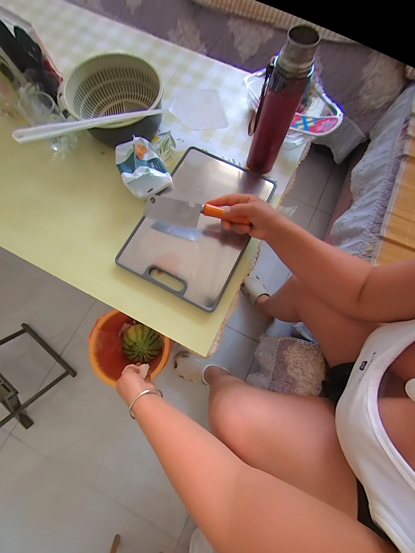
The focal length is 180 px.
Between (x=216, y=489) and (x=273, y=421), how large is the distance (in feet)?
0.520

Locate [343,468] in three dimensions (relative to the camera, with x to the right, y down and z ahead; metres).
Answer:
(0.219, 0.308, 0.286)

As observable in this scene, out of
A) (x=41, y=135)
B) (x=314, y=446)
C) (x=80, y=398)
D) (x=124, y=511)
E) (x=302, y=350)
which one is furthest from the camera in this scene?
(x=80, y=398)

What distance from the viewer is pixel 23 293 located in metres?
1.128

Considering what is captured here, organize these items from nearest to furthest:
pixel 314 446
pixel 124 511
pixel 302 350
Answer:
1. pixel 314 446
2. pixel 302 350
3. pixel 124 511

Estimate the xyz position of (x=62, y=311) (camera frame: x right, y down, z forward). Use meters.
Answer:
(-1.036, 0.252, 1.271)

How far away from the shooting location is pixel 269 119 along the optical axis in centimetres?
34.2

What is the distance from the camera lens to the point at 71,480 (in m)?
0.692

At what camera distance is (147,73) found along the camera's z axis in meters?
0.436

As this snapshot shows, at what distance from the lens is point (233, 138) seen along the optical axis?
486 millimetres

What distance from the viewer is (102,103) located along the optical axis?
1.609 ft

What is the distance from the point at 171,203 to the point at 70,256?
242mm

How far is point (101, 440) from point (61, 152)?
1178 mm

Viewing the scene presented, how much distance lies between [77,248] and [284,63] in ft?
1.605

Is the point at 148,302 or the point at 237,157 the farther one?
the point at 237,157

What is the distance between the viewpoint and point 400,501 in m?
0.152

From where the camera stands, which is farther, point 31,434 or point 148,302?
point 31,434

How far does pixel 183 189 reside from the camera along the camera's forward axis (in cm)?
44.4

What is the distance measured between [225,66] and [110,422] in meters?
1.542

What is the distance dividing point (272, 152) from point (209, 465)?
0.586 meters

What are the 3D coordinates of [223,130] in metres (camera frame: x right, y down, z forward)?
(0.038, -0.357, 0.434)

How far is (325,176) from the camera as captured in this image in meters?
1.064

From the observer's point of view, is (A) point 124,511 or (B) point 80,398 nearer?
(A) point 124,511
